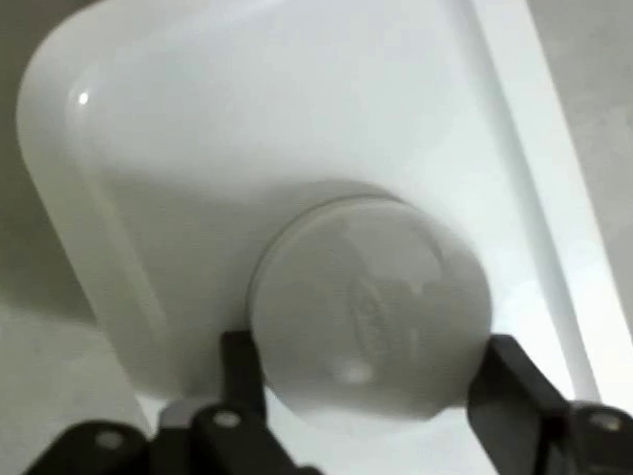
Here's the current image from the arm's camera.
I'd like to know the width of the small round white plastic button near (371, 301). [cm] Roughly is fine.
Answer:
~5 centimeters.
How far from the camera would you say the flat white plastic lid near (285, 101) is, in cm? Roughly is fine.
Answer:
~15 centimeters.
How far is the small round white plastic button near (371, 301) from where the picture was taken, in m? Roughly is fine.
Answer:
~0.16 meters.
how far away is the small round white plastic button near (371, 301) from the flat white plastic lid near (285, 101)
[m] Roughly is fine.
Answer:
~0.04 meters.
